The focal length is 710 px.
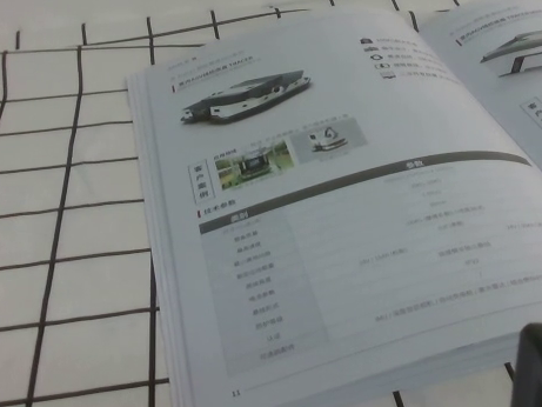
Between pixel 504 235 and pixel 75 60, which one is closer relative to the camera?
pixel 504 235

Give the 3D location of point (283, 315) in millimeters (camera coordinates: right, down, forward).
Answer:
(6, 48, 303)

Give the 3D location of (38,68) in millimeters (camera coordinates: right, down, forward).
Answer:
(-156, -90, 483)

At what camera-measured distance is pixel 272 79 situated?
433 mm

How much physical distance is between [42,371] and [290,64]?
9.39 inches

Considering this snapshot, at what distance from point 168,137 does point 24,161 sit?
0.266 ft

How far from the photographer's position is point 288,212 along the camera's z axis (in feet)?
1.13

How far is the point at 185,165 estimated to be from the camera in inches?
15.47

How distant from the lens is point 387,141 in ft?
1.21

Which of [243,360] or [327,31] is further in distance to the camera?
[327,31]

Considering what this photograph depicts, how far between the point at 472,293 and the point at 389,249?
4.1 cm

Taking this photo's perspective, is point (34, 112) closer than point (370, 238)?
No

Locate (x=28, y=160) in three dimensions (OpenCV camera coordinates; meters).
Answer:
(-0.136, -0.024, 0.407)

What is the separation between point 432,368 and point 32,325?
0.17 meters

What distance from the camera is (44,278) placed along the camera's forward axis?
335mm

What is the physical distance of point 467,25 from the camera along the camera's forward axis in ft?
1.59

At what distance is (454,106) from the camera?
397mm

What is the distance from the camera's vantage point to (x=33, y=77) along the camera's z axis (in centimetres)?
47.5

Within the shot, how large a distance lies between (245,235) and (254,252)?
11mm

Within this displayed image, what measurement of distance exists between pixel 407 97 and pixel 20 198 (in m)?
0.22

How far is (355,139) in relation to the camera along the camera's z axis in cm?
37.4
